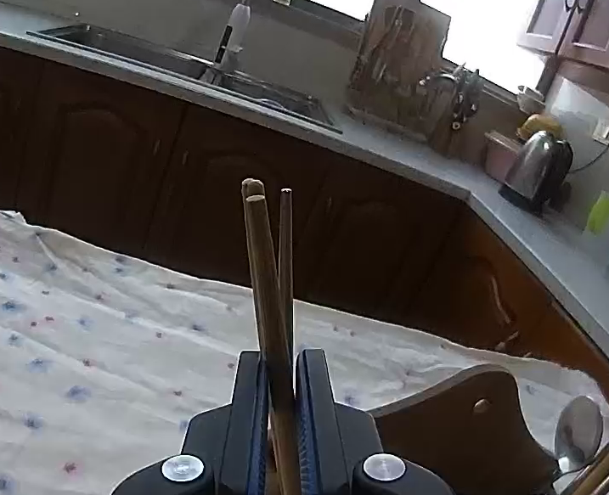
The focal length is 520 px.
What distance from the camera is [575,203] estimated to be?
5.181 feet

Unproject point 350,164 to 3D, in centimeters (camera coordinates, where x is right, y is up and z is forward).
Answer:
(10.8, 19.4, 121.4)

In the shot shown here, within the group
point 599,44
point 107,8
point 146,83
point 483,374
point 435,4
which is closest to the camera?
point 483,374

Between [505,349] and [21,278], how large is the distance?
34.20 inches

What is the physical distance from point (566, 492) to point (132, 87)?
1112 millimetres

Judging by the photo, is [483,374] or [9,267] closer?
[483,374]

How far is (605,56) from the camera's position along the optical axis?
1.22 m

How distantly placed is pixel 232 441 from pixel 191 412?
28.5 centimetres

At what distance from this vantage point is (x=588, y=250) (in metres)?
1.20

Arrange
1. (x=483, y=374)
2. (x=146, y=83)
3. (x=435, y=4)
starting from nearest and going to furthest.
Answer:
(x=483, y=374) < (x=146, y=83) < (x=435, y=4)

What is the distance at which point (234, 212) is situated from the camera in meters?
1.24

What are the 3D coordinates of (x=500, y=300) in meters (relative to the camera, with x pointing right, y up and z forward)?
(0.407, -0.112, 1.028)

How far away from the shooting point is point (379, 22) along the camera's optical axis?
1439mm

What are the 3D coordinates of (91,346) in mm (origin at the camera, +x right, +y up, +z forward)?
(-158, -75, 363)

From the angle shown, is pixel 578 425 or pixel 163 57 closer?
pixel 578 425

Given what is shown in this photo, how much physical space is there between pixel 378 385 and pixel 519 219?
2.879 feet

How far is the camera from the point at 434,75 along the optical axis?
1511 mm

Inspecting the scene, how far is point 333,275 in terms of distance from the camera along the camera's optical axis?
133.7 centimetres

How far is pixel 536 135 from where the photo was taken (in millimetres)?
1339

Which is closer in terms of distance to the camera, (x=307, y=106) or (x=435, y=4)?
(x=307, y=106)

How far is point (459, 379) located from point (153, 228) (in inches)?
44.66

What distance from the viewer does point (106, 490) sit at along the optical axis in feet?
0.87

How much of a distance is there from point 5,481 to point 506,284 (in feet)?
3.22
